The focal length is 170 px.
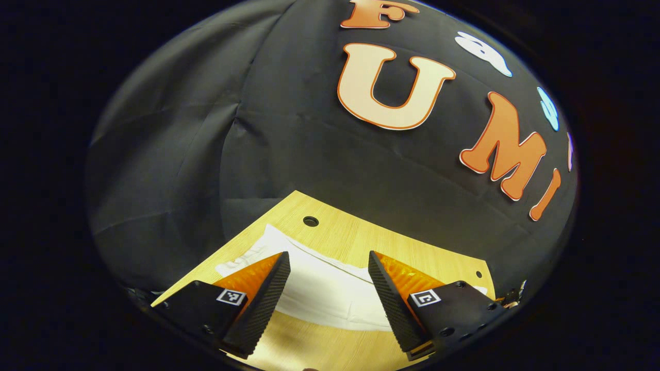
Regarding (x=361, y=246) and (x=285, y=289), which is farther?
(x=361, y=246)

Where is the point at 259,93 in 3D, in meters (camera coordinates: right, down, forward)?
(-0.223, -0.349, 0.404)

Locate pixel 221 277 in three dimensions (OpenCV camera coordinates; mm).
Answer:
(-243, 223, 259)

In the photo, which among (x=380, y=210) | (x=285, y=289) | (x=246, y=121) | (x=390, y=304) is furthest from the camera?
(x=380, y=210)

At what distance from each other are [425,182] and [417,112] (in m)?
0.248

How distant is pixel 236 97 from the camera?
1.294ft

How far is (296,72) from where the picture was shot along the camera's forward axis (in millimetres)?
375

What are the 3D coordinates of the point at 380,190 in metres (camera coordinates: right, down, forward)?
(0.169, 0.003, 0.538)

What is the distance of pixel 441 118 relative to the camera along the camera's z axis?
0.338 metres

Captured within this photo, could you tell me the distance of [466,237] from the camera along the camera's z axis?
493mm

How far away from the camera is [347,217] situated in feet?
2.064

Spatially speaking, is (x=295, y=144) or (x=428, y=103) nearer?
(x=428, y=103)

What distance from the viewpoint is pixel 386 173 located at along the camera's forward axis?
0.497 meters

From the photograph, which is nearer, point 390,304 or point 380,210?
point 390,304

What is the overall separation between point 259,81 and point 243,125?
0.594 feet

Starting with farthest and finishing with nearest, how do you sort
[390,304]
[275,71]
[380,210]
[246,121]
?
1. [380,210]
2. [246,121]
3. [275,71]
4. [390,304]

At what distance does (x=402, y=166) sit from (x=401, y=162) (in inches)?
0.53

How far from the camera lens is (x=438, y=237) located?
1.790 feet

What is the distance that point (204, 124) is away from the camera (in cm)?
36.5

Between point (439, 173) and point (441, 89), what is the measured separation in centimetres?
29.2

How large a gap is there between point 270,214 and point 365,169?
0.354 meters

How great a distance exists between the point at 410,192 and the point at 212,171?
680 millimetres

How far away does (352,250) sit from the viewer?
47.6 centimetres
